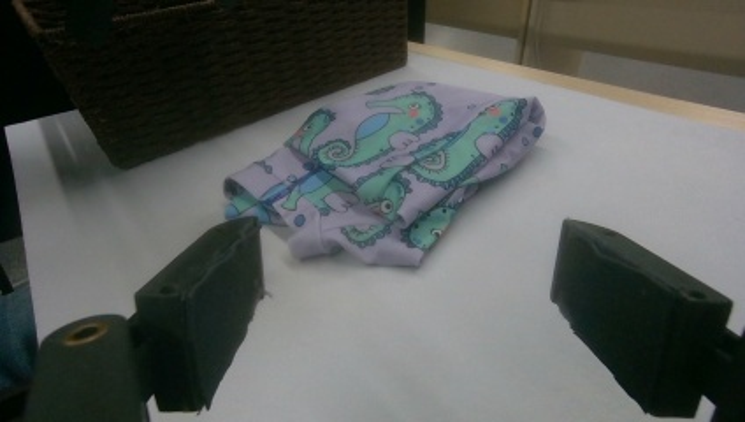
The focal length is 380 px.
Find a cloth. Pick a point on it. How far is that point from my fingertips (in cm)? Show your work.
Where the fingertips would meet: pixel (402, 233), depth ≈ 11.2 cm
Cloth: pixel (368, 180), depth ≈ 24.5 cm
Ahead = object depth − fingertip depth = 24.5 − 11.2 = 13.3 cm
Right of the fingertips ≈ -1.1 cm
Down from the fingertips ≈ -2.6 cm
Straight-line distance = √(ahead² + right² + down²) = √(13.3² + (-1.1)² + (-2.6)²) = 13.6 cm
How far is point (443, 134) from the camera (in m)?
0.289
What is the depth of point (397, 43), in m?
0.504
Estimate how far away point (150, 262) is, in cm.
25.4
